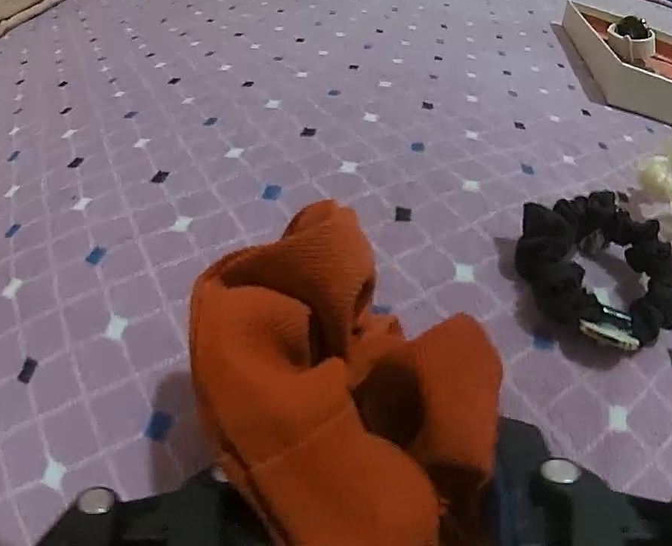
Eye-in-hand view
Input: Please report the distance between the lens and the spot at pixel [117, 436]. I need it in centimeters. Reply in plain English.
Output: From where the picture was taken, the spot at pixel [117, 436] is about 11.5 cm away.
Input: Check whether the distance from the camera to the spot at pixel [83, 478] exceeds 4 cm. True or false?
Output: true
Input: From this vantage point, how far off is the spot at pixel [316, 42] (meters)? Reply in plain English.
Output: The spot at pixel [316, 42] has a depth from the camera of 0.328 m.
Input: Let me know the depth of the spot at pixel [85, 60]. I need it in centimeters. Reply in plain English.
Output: The depth of the spot at pixel [85, 60] is 31.5 cm.
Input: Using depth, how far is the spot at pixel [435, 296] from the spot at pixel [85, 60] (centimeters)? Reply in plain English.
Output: The spot at pixel [85, 60] lies at a distance from the spot at pixel [435, 296] of about 34.5 cm.
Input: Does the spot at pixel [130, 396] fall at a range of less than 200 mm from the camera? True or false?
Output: true
